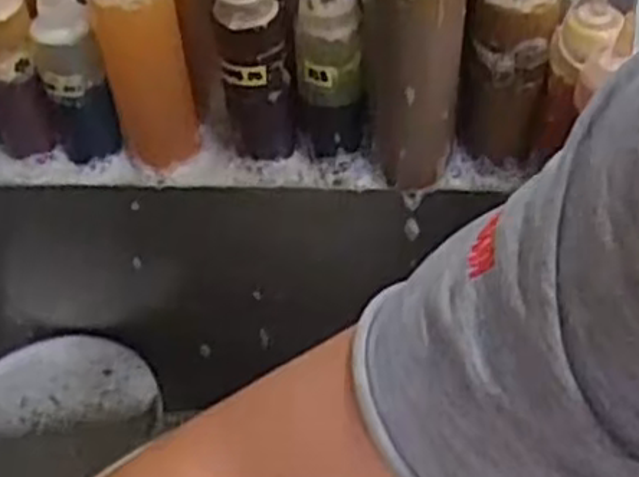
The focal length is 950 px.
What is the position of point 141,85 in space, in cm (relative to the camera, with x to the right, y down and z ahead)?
(-12.8, -11.1, 69.1)

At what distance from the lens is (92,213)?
2.513 ft

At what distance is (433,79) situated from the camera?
2.108ft

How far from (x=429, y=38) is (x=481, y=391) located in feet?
1.29

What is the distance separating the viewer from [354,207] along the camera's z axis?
74.1 cm

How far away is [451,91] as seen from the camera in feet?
2.15

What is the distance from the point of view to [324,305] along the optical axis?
2.753ft

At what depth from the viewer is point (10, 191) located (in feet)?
2.46

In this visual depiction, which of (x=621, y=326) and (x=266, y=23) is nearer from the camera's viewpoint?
(x=621, y=326)

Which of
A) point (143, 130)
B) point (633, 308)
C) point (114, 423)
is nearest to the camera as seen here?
point (633, 308)

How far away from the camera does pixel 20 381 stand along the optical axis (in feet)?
2.77

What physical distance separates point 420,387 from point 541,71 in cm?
41.3

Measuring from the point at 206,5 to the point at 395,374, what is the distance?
46.3cm

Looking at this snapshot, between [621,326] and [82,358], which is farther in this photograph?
[82,358]

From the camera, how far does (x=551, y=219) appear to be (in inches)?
10.03

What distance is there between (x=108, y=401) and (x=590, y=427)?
2.099 feet

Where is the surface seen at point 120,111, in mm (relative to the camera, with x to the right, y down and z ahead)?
(-147, -94, 710)

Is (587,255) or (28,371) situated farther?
(28,371)

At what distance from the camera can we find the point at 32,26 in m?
0.67

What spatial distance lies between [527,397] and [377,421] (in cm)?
5.0

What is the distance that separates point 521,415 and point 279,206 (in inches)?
20.04

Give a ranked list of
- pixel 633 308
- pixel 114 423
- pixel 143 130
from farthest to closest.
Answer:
pixel 114 423 → pixel 143 130 → pixel 633 308

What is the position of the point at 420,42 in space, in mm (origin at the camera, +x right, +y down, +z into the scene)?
(66, -128, 615)
